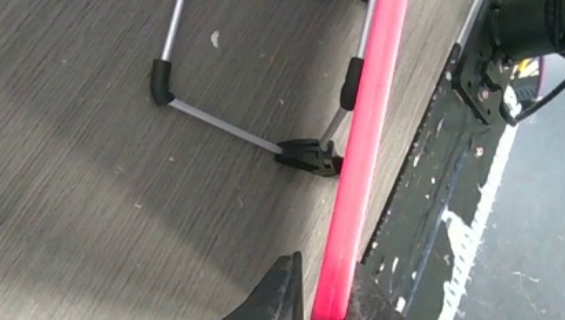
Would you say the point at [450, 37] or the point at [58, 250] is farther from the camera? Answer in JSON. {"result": "point at [450, 37]"}
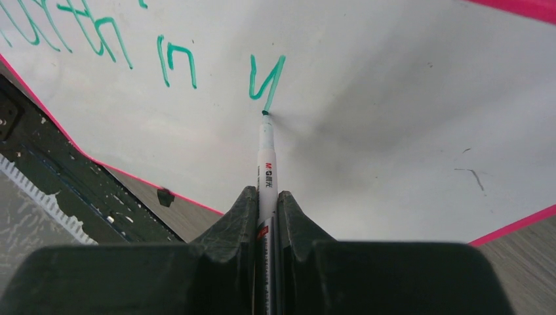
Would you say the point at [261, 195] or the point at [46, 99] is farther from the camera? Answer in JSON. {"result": "point at [46, 99]"}
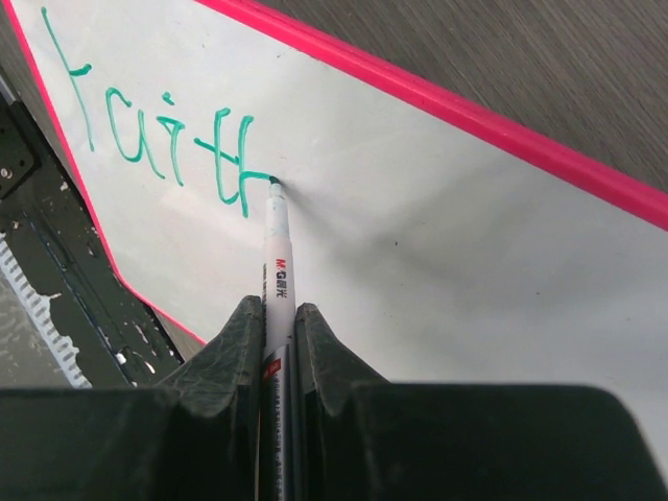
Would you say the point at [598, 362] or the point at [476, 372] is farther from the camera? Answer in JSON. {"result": "point at [476, 372]"}
